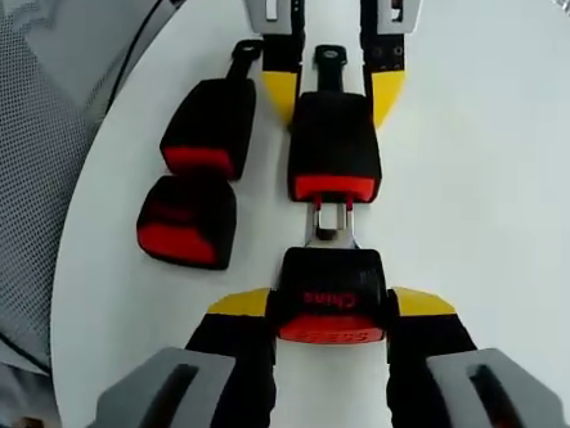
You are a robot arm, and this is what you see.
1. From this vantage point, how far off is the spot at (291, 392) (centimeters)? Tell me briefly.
Depth: 12.1 centimetres.
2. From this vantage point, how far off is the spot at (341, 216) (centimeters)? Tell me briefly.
Depth: 15.6 centimetres.
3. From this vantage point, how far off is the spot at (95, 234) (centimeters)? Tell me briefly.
Depth: 16.0 centimetres.
